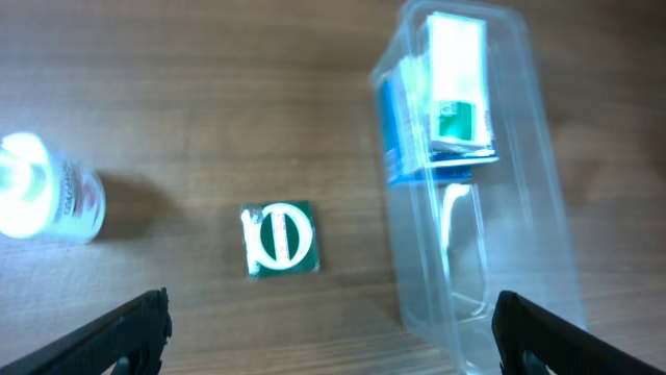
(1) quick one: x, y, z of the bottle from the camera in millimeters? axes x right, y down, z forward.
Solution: -170, 2, 201
